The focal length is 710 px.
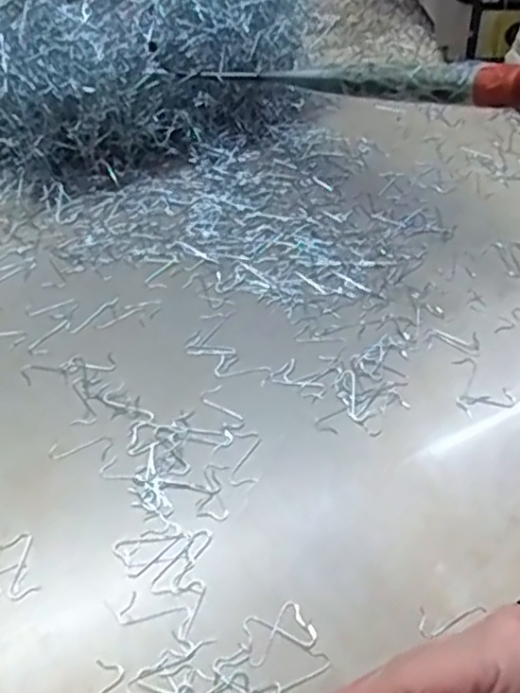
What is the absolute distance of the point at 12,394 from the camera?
453 mm

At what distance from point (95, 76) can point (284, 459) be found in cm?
32.3

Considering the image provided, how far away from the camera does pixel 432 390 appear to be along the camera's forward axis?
0.439 m

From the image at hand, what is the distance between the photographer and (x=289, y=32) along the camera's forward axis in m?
0.599

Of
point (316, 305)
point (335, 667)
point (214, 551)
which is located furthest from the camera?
point (316, 305)

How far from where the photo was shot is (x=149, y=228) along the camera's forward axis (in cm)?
54.5

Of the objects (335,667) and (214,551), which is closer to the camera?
(335,667)

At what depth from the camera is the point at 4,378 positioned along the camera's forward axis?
1.513ft

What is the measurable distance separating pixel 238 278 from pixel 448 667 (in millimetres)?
316

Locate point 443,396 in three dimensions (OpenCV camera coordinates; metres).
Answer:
(0.114, 0.031, 0.437)

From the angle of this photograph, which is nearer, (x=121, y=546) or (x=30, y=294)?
(x=121, y=546)

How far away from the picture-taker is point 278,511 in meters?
0.395

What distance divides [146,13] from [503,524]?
444 millimetres

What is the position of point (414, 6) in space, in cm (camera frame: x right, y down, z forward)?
(16.7, -36.7, 75.8)

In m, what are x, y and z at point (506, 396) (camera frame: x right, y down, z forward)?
(0.152, 0.031, 0.431)

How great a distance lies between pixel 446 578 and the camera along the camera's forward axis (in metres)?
0.365

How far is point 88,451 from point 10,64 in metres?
0.288

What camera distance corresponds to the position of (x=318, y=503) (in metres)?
0.396

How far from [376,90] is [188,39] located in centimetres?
16.2

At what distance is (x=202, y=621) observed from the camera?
35.8cm

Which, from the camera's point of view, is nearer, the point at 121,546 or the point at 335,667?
the point at 335,667

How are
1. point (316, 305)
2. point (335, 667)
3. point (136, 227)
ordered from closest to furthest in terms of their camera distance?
point (335, 667)
point (316, 305)
point (136, 227)

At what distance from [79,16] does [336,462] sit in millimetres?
377
